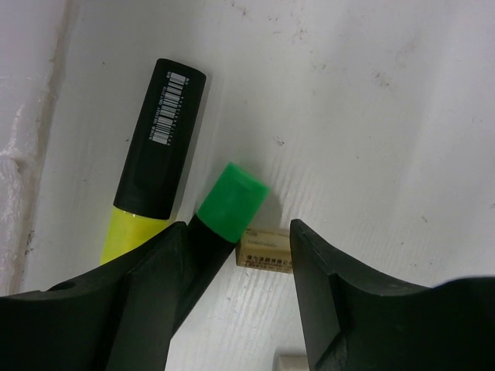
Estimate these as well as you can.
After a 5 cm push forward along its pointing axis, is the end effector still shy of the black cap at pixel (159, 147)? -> Nope
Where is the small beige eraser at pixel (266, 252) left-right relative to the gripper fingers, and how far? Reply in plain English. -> Estimate: 1.4 cm to the right.
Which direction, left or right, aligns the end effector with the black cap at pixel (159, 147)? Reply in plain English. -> I'd say left.
